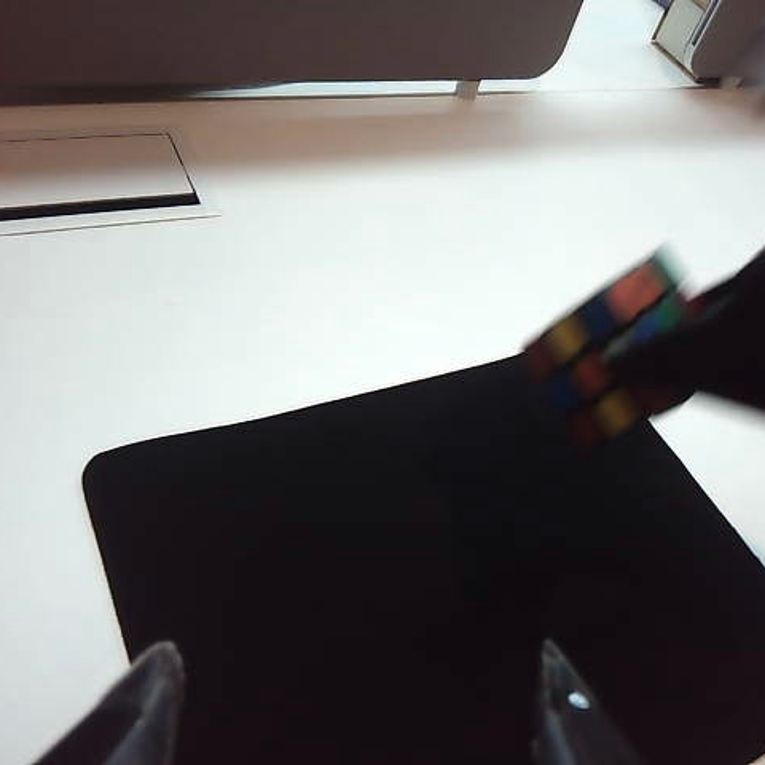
**Question:** State whether the cube @ (612, 349) appears left or right of the gripper.
**Answer:** right

**Question:** Approach-axis distance from fingertips to the cube @ (612, 349), please. I need it in cm. Digits only.
**Answer:** 22.1

